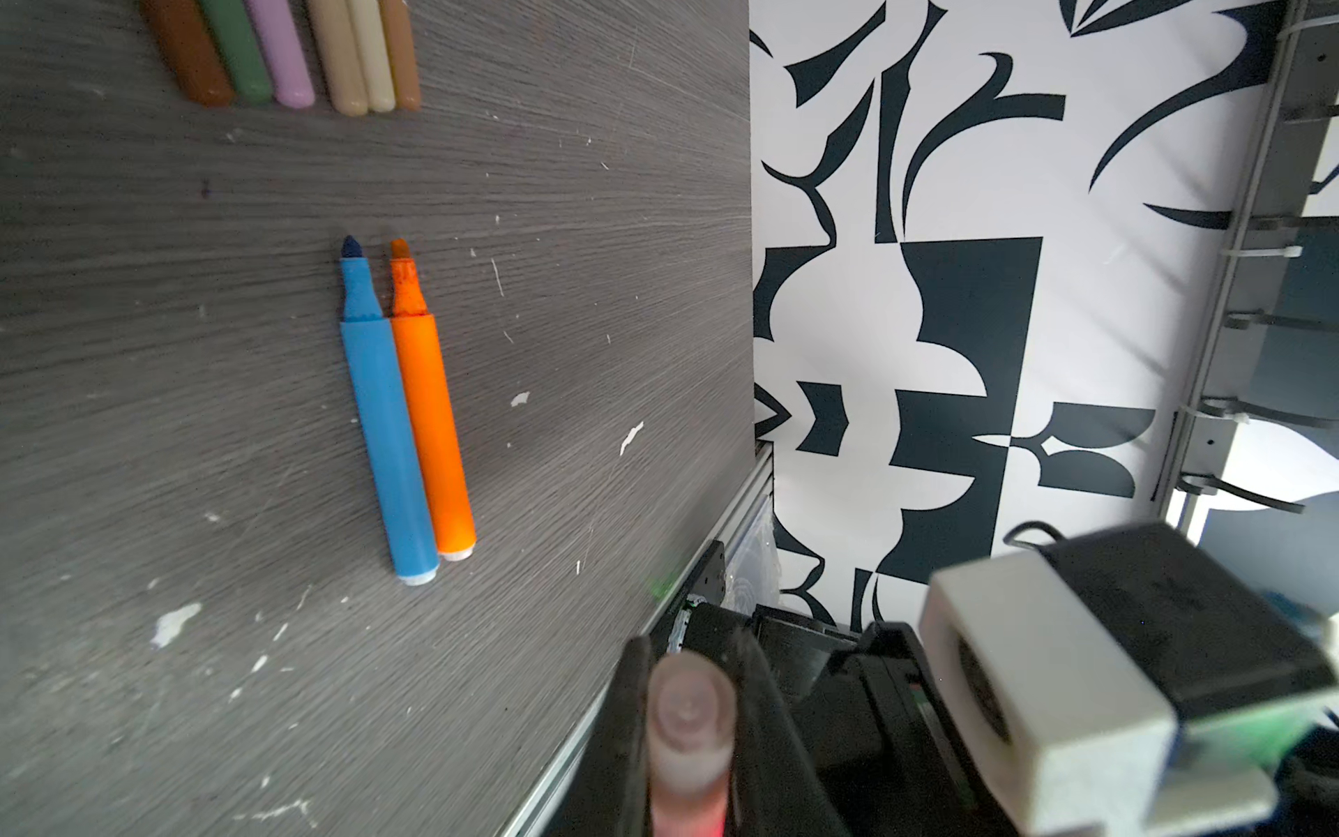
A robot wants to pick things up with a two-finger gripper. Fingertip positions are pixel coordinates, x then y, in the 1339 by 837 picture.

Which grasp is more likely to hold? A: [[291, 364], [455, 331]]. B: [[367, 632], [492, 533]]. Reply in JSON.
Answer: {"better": "A", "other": "slips"}

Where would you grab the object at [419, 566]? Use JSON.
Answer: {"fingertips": [[326, 441], [457, 398]]}

